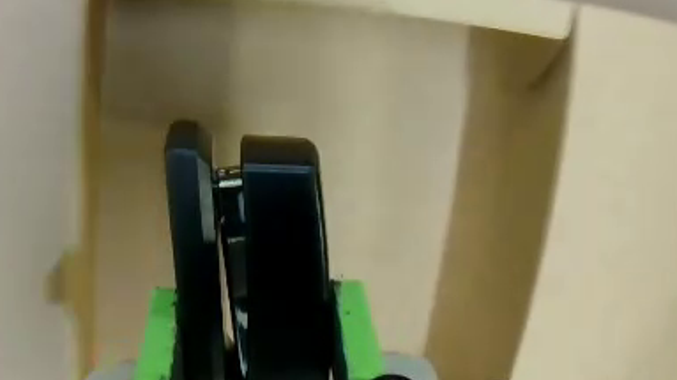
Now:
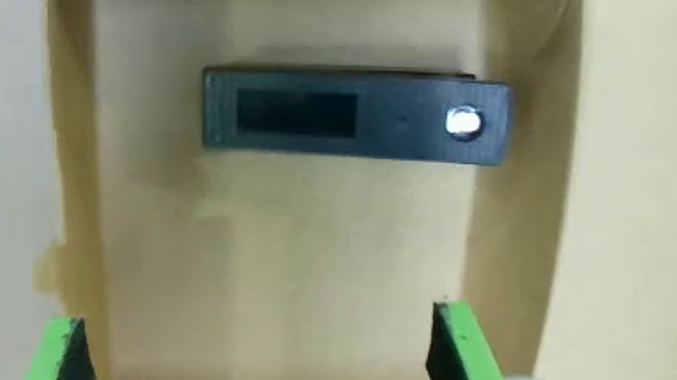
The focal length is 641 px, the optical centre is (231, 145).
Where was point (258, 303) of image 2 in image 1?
hidden
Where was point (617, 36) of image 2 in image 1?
[602, 81]
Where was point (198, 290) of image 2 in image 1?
hidden
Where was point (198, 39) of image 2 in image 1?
[202, 57]
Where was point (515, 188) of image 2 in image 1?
[494, 213]
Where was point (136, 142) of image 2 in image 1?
[135, 153]
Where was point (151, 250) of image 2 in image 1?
[143, 258]
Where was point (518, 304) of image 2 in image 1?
[493, 321]
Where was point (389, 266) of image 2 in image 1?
[368, 280]
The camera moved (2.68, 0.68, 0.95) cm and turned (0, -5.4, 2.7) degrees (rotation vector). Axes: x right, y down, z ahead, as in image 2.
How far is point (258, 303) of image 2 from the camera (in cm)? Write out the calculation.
Match in image 1: hidden, so can't triangulate
Depth by eye ≈ 30.7 cm
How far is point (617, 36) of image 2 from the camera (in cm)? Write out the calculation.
Match in image 1: (602, 81)
Lens distortion: too large to triangulate
Depth by eye ≈ 19.9 cm
